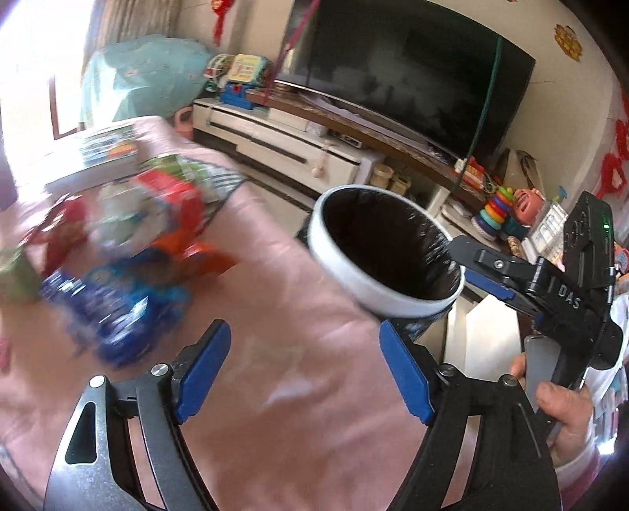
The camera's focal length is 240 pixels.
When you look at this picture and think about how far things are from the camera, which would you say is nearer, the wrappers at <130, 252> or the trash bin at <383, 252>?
The wrappers is nearer the lens.

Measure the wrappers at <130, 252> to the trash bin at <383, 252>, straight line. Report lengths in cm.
Somewhere around 34.4 cm.

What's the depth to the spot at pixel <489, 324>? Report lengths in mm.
Close to 597 mm.

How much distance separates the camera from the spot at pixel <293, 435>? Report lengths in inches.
Approximately 5.0 in.

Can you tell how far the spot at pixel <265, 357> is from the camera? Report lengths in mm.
It's 162 mm away.

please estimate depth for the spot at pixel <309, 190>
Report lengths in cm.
Roughly 118.6 cm from the viewpoint.

